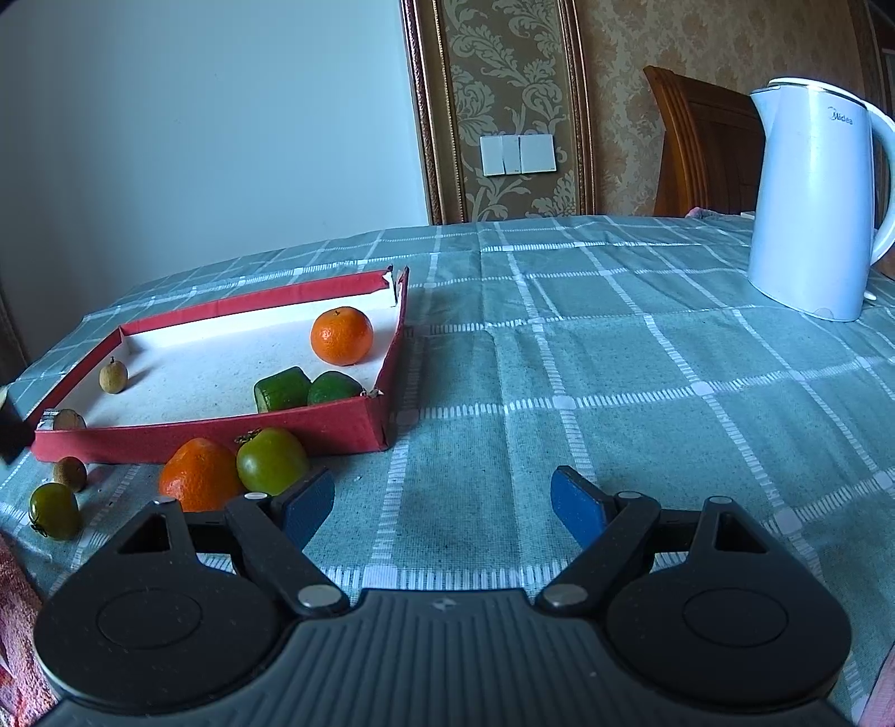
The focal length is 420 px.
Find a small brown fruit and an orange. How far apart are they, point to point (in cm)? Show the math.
Small brown fruit: at (113, 374), depth ≈ 28.7 cm
Orange: at (340, 331), depth ≈ 27.3 cm
Gap across the image ≈ 22.7 cm
Depth gap = 28.7 - 27.3 = 1.4 cm
Straight-line distance = sqrt(gap across the image^2 + depth gap^2) = sqrt(22.7^2 + 1.4^2) = 22.7 cm
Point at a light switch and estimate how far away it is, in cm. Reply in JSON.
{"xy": [536, 147], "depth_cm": 81.7}
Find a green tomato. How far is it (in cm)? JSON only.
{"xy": [272, 460], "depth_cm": 17.4}
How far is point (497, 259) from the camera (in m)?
0.463
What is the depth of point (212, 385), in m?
0.290
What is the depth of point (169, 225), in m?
0.779
